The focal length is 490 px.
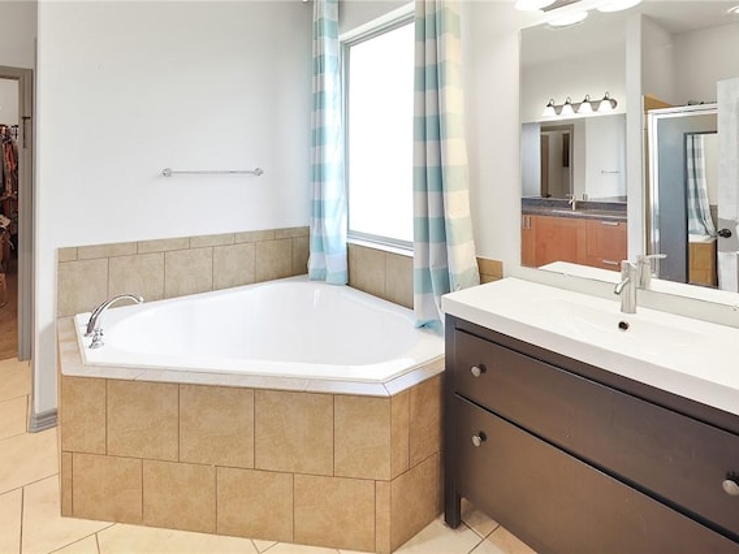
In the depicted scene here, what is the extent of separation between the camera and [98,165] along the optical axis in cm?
244

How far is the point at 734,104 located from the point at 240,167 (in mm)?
2353

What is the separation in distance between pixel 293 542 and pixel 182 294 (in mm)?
1563

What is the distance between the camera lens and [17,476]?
2.05 metres

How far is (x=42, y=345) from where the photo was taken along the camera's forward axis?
238cm

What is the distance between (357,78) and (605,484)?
8.46ft

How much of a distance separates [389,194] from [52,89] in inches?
70.1

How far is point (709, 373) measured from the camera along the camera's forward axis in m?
1.12

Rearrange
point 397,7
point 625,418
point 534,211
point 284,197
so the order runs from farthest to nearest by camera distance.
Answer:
point 284,197 → point 397,7 → point 534,211 → point 625,418

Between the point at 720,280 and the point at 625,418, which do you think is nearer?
the point at 625,418

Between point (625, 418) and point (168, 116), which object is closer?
point (625, 418)

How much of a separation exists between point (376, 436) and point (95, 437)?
1011 millimetres

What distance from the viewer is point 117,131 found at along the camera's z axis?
2.49 metres

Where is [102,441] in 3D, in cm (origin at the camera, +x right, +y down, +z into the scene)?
(-96, 59, 173)

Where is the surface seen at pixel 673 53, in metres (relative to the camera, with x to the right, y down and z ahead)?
(0.97, -0.71, 1.59)

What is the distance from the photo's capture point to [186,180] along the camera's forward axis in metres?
2.74

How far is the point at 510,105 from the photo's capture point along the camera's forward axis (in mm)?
2047

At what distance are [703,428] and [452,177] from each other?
1.29 meters

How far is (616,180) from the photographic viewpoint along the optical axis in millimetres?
1762

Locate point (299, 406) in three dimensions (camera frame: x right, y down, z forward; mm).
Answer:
(-234, 433, 1634)

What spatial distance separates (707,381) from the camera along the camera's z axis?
109 cm

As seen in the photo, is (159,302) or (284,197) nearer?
(159,302)

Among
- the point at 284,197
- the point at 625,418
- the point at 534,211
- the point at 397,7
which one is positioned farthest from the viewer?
the point at 284,197
